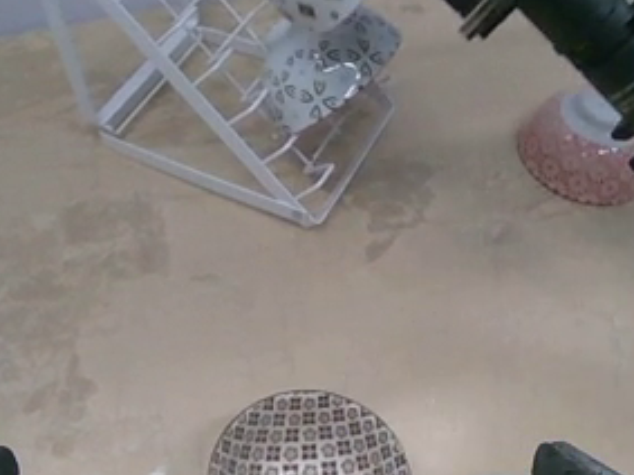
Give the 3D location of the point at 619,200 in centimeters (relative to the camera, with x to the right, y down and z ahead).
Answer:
(24.7, -2.9, 71.4)

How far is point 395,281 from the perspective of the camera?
0.648 m

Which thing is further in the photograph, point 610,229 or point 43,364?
point 610,229

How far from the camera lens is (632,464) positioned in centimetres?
56.7

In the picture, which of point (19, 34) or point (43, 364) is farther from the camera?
point (19, 34)

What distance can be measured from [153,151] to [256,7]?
0.700 ft

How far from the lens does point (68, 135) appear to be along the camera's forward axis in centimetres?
71.3

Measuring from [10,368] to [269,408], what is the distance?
0.188 metres

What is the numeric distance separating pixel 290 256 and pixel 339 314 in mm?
62

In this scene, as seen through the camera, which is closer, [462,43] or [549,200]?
[549,200]

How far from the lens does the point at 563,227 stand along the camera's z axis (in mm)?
696

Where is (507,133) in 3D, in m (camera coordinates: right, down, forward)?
(0.164, -0.089, 0.761)

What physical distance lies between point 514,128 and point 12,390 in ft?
1.523

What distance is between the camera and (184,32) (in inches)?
31.26

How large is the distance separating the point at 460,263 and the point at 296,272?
0.126 meters

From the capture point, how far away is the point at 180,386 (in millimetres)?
576

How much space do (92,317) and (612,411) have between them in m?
0.366

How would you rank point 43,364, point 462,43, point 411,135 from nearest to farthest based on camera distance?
point 43,364 < point 411,135 < point 462,43

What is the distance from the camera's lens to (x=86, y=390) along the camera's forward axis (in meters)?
0.567

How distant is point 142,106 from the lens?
74.1cm

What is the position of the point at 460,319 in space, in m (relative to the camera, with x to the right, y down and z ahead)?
(0.104, 0.060, 0.632)

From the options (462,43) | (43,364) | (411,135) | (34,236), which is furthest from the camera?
(462,43)

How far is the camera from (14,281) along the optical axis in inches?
24.36
